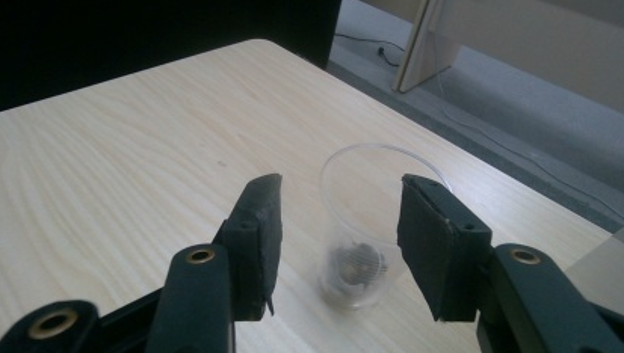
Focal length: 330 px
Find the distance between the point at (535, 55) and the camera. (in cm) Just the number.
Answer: 115.8
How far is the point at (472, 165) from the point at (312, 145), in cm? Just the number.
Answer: 16.3
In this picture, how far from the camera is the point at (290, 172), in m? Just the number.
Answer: 0.298
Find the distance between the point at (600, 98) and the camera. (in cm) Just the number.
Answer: 111.3
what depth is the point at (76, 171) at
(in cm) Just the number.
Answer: 27.4
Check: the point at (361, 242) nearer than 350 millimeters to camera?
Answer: yes
